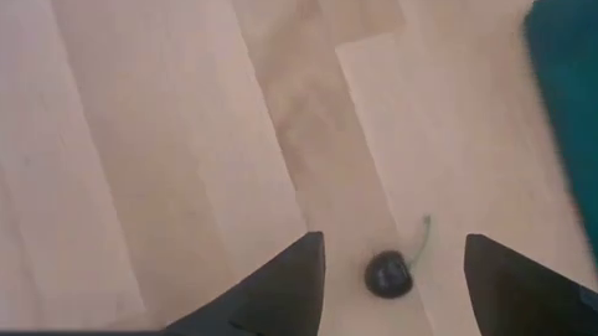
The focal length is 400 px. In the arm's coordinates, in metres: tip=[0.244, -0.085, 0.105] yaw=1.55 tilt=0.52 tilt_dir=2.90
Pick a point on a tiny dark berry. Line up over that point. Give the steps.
Tiny dark berry: pixel (388, 274)
Spot straight below the gripper: (347, 259)
Gap right in the image ≈ 0.019 m
Gap up in the image ≈ -0.008 m
Image right, in the arm's axes = (cos(yaw), sin(yaw)) = (cos(1.55), sin(1.55)) = (0.021, 1.000)
Image up, in the arm's axes = (-sin(yaw), cos(yaw)) = (-1.000, 0.021)
Move = gap right × image right + gap up × image up = 0.019 × (0.021, 1.000) + (-0.008) × (-1.000, 0.021) = (0.008, 0.019) m
New position = tip + move = (0.244, -0.085) + (0.008, 0.019) = (0.252, -0.066) m
Length of the move = √(0.008² + 0.019²) = 0.021 m
Lined up to begin with (within 0.02 m)? 0.021 ≥ 0.02, so no
